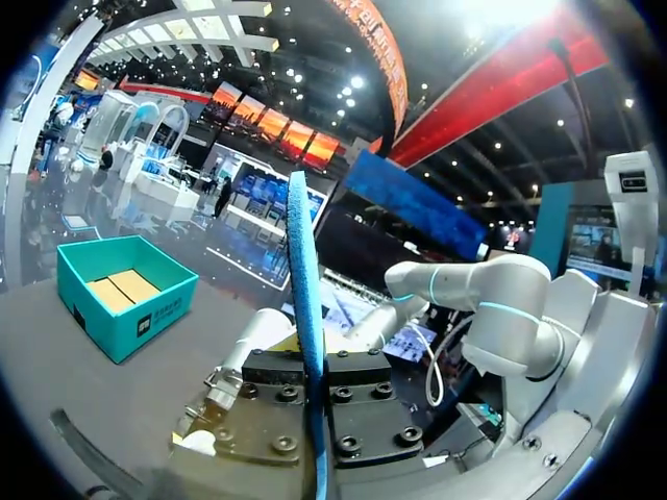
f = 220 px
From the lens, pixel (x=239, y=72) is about 452cm away.
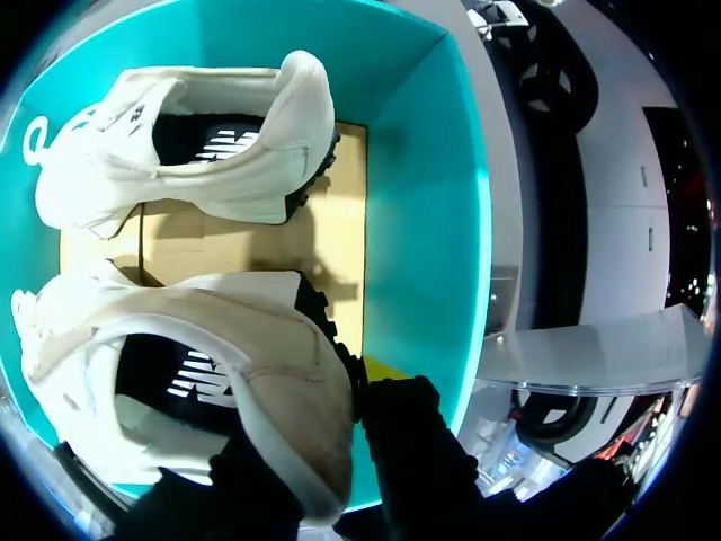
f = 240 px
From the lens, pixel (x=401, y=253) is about 16cm away.
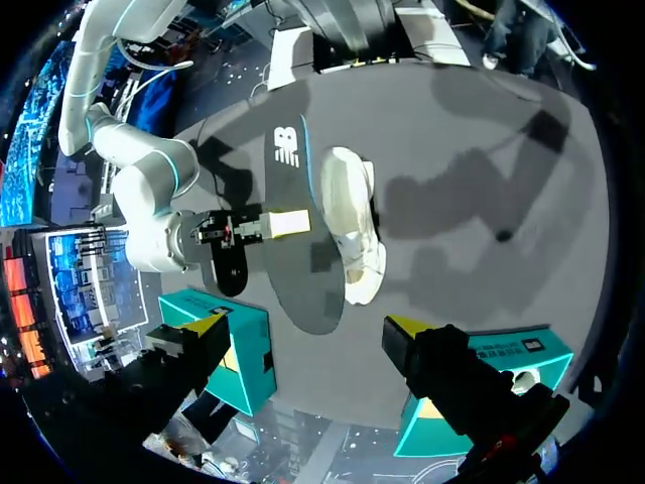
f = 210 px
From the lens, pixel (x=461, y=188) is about 33cm away.
